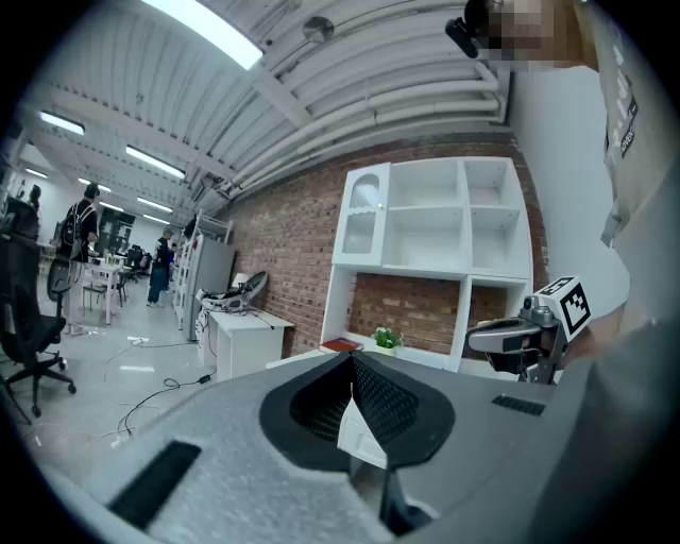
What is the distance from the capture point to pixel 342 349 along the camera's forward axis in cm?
87.0

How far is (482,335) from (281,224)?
2.034 metres

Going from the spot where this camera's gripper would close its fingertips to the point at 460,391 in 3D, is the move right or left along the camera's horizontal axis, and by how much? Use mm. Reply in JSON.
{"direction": "right", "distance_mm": 39}

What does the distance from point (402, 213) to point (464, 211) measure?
1.073 ft

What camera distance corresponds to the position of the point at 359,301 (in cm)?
116.0

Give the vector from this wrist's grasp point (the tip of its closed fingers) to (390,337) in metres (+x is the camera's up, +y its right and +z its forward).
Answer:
(-0.333, 0.253, 0.760)

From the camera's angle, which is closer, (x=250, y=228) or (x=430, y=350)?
(x=430, y=350)

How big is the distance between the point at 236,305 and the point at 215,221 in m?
2.058

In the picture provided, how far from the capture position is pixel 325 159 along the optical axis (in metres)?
1.694

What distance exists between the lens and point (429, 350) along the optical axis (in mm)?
864

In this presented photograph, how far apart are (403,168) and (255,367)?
1.780m

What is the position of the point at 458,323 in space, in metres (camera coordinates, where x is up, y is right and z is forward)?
(-0.270, 0.574, 0.696)

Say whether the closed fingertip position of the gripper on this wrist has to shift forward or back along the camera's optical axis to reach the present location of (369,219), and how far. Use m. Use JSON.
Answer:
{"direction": "forward", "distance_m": 0.770}

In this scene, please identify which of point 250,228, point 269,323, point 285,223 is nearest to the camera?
point 269,323

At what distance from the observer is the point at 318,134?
148.9 centimetres

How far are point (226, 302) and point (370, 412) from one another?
5.279 ft

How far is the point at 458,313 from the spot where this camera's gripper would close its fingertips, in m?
0.886

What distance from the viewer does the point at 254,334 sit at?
1.076 m

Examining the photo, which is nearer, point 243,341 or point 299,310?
point 243,341

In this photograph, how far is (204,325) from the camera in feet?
4.412

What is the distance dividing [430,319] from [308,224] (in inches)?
53.99

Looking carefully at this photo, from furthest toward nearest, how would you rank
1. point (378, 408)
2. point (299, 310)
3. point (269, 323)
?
point (299, 310) > point (269, 323) > point (378, 408)

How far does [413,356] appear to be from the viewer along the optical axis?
82.1cm

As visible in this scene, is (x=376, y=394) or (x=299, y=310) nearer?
(x=376, y=394)

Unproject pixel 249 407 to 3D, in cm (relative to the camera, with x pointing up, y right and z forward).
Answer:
(-5.1, -3.6, 4.4)

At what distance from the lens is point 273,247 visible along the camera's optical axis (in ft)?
6.003

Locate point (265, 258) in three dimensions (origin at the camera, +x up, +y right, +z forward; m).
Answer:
(0.147, -0.996, 1.878)
